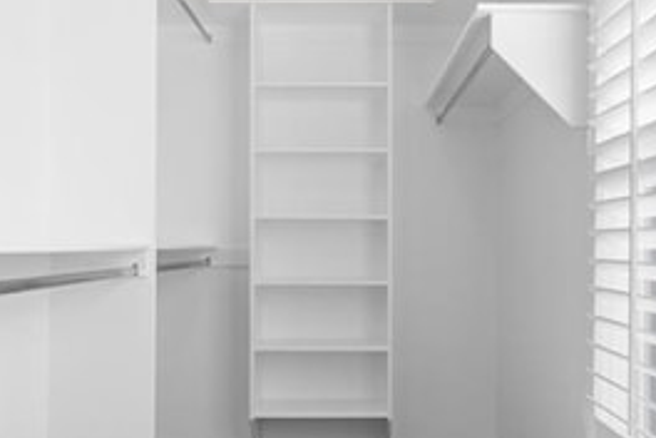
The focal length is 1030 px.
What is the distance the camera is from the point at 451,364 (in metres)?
4.57

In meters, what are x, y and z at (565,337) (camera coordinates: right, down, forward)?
(0.71, 0.35, 3.02)

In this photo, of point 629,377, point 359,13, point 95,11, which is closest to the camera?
point 629,377

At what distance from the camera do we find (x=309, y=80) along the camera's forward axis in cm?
457

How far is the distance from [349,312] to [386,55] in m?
1.13

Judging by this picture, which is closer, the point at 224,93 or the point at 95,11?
the point at 95,11

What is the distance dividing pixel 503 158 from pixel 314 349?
1.14m

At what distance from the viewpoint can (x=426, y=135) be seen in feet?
15.0

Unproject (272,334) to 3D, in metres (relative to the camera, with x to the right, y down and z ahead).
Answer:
(-0.24, 0.51, 4.56)

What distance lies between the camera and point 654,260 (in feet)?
6.40

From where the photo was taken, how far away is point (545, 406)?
3317 mm

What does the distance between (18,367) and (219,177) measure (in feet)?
5.97

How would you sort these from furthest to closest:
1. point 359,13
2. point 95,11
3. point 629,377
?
1. point 359,13
2. point 95,11
3. point 629,377

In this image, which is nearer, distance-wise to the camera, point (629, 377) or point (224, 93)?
point (629, 377)

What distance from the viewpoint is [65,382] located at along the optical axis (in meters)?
3.15

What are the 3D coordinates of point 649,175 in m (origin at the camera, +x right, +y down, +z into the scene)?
(0.60, -0.08, 1.87)

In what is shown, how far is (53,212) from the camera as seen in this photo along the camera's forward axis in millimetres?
3150

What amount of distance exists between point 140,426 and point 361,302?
161 centimetres

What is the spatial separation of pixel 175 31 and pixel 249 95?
0.49 metres

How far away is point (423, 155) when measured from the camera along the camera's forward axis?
15.0 ft

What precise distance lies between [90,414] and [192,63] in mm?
1997

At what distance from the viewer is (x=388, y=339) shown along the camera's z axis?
14.2ft

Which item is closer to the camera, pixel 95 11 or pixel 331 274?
pixel 95 11
